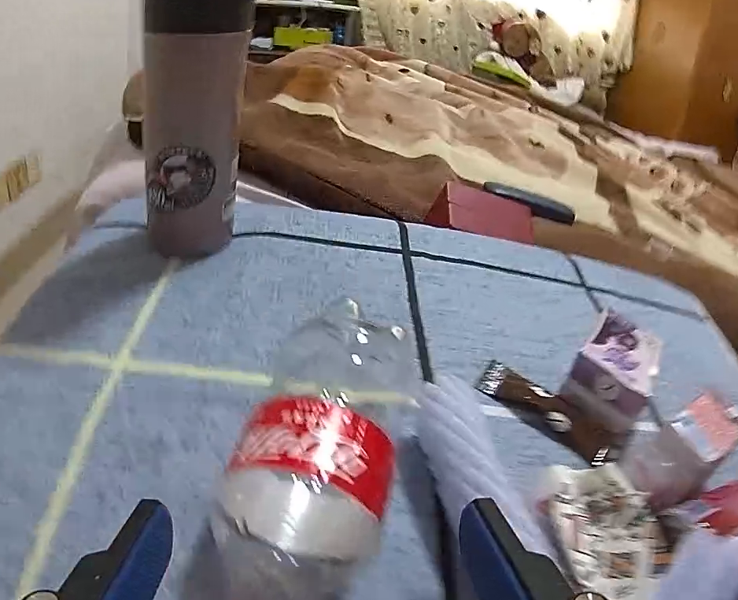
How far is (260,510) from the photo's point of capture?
0.123m

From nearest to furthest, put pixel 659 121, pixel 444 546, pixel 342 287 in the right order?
pixel 444 546, pixel 342 287, pixel 659 121

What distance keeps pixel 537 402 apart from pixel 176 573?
0.199 m

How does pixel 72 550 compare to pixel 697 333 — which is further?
pixel 697 333

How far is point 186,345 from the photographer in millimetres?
248

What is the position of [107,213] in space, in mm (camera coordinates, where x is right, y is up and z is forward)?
(-212, 79, 356)

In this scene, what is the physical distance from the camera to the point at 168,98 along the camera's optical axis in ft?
0.840

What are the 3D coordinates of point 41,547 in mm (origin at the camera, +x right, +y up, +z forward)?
(-127, -92, 138)

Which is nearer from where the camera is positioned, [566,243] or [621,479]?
[621,479]

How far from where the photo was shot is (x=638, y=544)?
0.166 m

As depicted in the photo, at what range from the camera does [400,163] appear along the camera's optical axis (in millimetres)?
688

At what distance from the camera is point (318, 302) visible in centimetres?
29.9

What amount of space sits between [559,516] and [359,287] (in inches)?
7.86

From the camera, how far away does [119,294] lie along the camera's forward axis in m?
0.274

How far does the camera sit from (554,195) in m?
0.743

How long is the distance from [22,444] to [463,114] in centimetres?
99.6

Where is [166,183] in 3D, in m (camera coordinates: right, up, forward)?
(-0.127, 0.079, 0.288)

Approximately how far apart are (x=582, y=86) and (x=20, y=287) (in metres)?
2.549

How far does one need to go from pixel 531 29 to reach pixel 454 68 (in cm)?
48.7

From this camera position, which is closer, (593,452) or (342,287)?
(593,452)

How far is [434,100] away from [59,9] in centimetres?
104.2

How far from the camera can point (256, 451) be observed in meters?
0.141

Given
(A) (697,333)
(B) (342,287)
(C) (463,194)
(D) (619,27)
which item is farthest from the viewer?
(D) (619,27)
